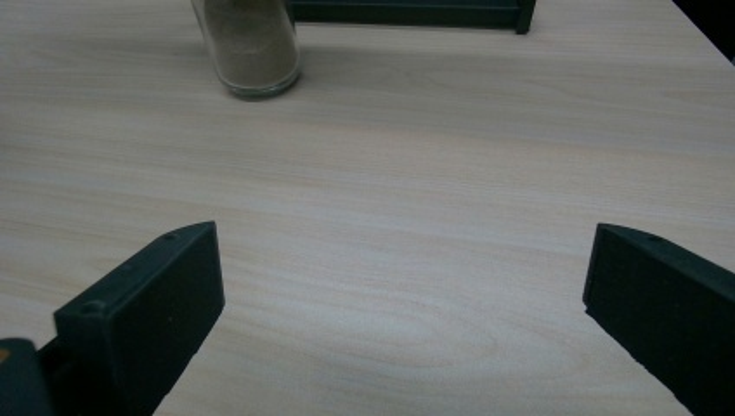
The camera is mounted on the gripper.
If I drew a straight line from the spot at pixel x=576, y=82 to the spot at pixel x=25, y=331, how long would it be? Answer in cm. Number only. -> 32.1
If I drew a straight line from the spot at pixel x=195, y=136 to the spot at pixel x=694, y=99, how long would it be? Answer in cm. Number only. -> 31.0
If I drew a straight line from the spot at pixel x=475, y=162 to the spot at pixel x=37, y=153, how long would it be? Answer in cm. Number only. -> 25.7
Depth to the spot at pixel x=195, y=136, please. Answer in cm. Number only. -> 22.9
